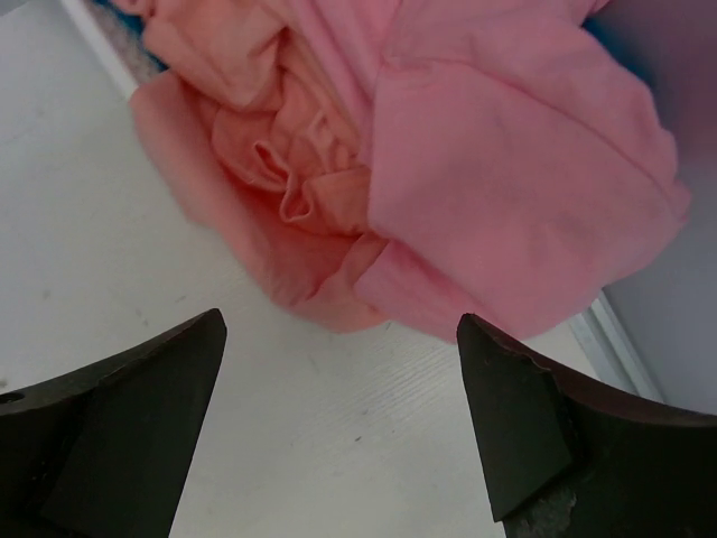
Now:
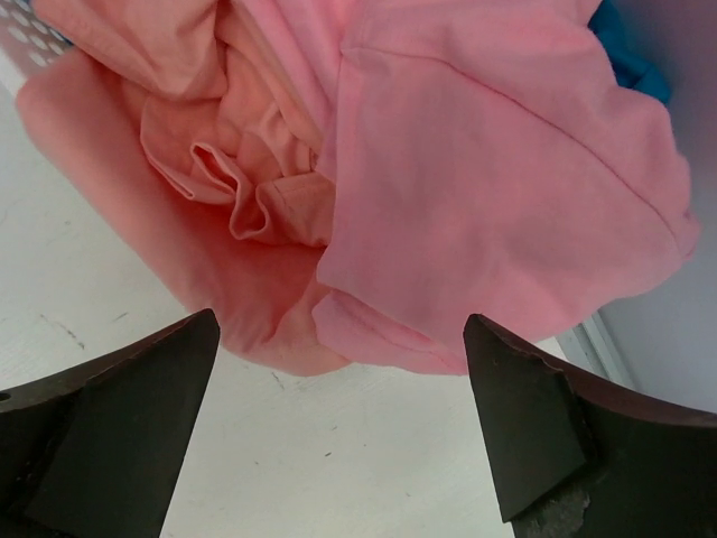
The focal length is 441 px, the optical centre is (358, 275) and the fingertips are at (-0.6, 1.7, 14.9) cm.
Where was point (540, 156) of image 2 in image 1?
[548, 134]
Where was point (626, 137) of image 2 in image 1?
[619, 115]
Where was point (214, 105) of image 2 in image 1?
[270, 119]
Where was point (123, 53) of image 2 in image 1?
[205, 73]
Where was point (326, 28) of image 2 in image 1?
[368, 43]
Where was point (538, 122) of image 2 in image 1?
[545, 108]
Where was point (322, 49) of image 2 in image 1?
[364, 59]
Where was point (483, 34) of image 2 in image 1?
[500, 39]
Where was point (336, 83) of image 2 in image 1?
[374, 87]
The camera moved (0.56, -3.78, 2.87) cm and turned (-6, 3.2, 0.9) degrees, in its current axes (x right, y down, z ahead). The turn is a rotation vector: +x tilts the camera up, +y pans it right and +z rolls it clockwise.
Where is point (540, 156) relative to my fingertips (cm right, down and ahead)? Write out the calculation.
Same point in image 1: (548, 134)
Lens distortion: small
With the camera's turn undone = (548, 134) rotated by (6, -3.2, -0.9) degrees = (524, 82)
Disparity in y = 82 - 156 = -74 px
Pixels from centre = 82 - 275 = -193 px
Depth = (focal length × move down - pixels from centre × move ahead) / disparity = (441 × (-3.78) - (-193) × 2.87) / (-74) = (-1666.98 - (-553.91)) / (-74) = -1113.07 / (-74) = 15.0 cm
Right of the camera = (x - centre x) × depth / focal length = (540 - 358) × 15.0 / 441 = 6.2 cm
Down from the camera = (y - centre y) × depth / focal length = (156 - 275) × 15.0 / 441 = -4.0 cm
From the fingertips = (right, down, depth) - fingertips = (6.2, -4.0, 15.0) - (-0.6, 1.7, 14.9) = (6.8, -5.7, 0.1) cm
If I closed now, would that point be between the fingertips? no
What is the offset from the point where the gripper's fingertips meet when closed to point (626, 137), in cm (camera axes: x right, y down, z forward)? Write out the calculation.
Same point in image 1: (619, 115)
Lens distortion: small
With the camera's turn undone = (619, 115) rotated by (6, -3.2, -0.9) degrees = (595, 62)
Disparity in y = 62 - 137 = -75 px
Pixels from centre = 62 - 275 = -213 px
Depth = (focal length × move down - pixels from centre × move ahead) / disparity = (441 × (-3.78) - (-213) × 2.87) / (-75) = (-1666.98 - (-611.31)) / (-75) = -1055.67 / (-75) = 14.1 cm
Right of the camera ≈ 8.7 cm
Down from the camera ≈ -4.5 cm
From the fingertips = (right, down, depth) - fingertips = (8.7, -4.5, 14.1) - (-0.6, 1.7, 14.9) = (9.3, -6.2, -0.8) cm
If I closed now, would that point be between the fingertips? no
